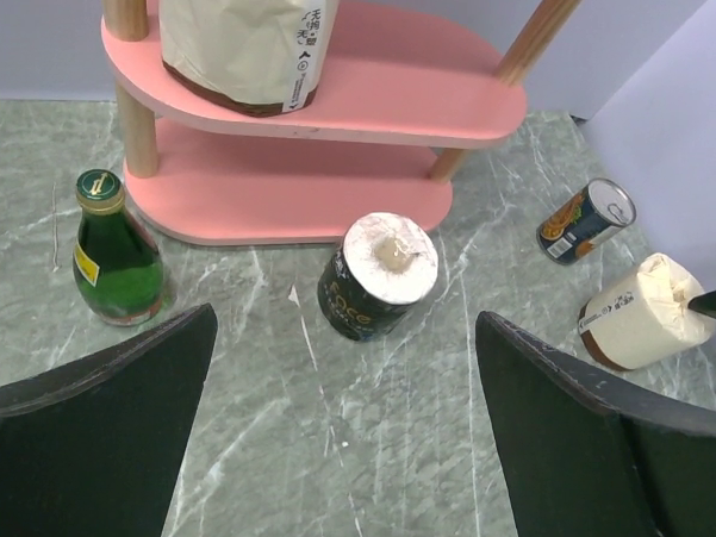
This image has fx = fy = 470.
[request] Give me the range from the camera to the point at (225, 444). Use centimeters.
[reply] 42.1 centimeters.
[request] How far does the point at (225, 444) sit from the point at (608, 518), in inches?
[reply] 15.9 inches.
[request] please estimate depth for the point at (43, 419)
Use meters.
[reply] 0.072 meters.
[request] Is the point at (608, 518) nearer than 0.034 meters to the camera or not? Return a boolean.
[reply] False
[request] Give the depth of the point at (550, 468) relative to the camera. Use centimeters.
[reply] 9.0 centimeters.
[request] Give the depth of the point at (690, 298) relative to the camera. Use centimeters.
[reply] 54.4 centimeters.
